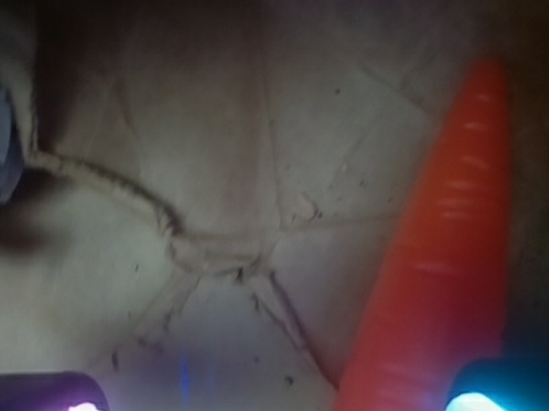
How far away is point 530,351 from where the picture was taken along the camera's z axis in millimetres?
96

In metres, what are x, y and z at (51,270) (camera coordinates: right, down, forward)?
(-0.054, 0.015, 0.104)

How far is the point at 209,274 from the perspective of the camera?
0.335 ft

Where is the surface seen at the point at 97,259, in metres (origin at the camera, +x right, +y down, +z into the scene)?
(-0.042, 0.013, 0.104)

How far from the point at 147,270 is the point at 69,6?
60 millimetres

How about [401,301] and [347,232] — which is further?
[347,232]

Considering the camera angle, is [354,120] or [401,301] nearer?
[401,301]

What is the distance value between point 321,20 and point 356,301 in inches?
2.45

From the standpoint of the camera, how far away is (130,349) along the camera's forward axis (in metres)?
0.101

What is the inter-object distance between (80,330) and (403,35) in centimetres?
9.9

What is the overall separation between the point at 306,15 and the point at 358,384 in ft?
0.253

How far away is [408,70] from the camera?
0.322ft

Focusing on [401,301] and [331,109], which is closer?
[401,301]

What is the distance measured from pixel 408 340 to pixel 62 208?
3.28 inches

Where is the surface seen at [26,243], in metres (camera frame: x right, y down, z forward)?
(-0.060, 0.009, 0.105)

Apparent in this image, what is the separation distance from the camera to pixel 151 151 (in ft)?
0.318

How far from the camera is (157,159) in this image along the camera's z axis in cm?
9.7

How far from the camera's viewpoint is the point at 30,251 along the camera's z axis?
10.5 cm

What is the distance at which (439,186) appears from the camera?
0.279 ft

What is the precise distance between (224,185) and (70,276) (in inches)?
1.72

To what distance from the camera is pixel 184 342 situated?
0.101 metres
